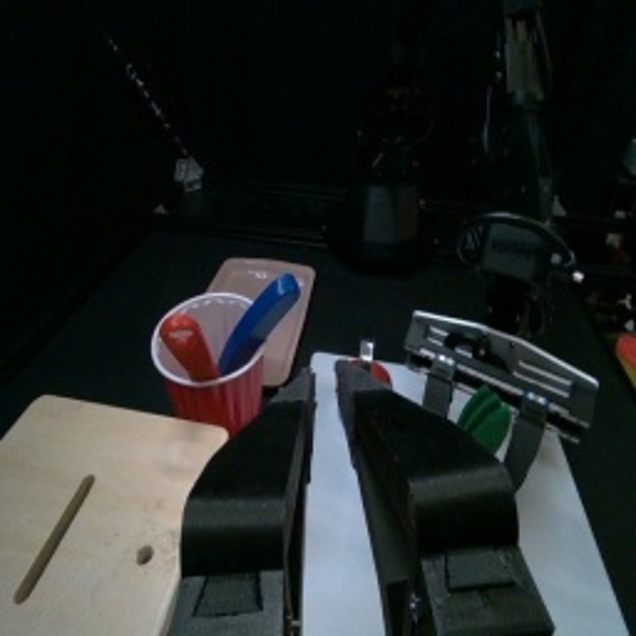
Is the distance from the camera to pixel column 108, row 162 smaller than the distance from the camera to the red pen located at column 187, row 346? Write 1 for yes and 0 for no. 0
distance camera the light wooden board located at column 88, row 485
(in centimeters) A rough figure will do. 22 centimeters
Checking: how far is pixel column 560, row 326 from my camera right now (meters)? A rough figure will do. 0.49 meters
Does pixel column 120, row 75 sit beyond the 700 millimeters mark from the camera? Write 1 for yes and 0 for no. 0
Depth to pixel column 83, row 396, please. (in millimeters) 404 millimeters
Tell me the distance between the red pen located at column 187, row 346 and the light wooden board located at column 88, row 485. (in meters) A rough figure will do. 0.08 meters
